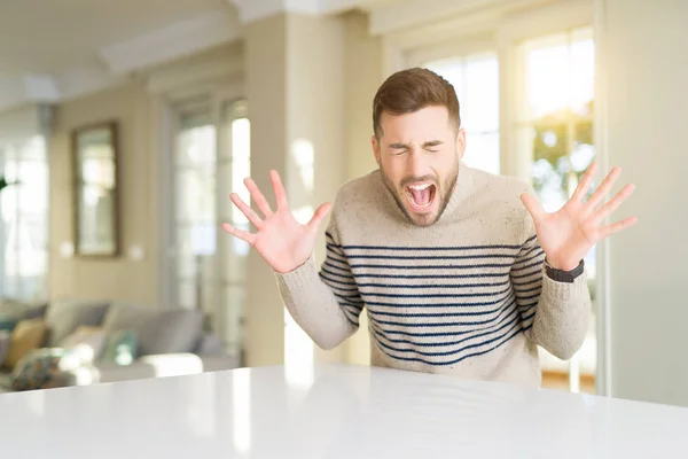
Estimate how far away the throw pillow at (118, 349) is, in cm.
448.4
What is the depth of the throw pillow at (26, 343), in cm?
559.0
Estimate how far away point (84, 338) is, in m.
4.646
